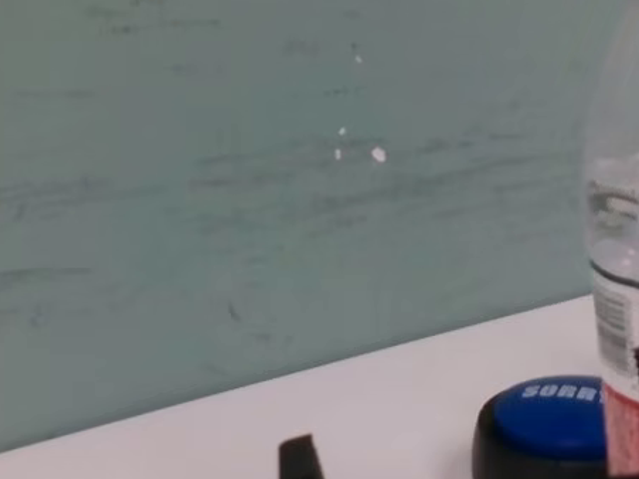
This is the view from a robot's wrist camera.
Operator: Which one is deeper in the image, the surface at (628,60) or the surface at (343,176)?
Robot: the surface at (343,176)
Operator: The surface at (604,244) or the surface at (71,335), farther from camera?
Robot: the surface at (71,335)
Operator: depth from camera for the surface at (7,0)
Robot: 432 mm
Operator: Verify: the surface at (619,471) has smaller depth from the camera than the surface at (125,316).
Robot: yes
Operator: Roughly how far is the surface at (628,60) from the surface at (619,471) in the actual scene?
Robot: 120 mm
Operator: Measure how far the surface at (71,335) and the surface at (125,316) are from each other.
Robot: 31 mm
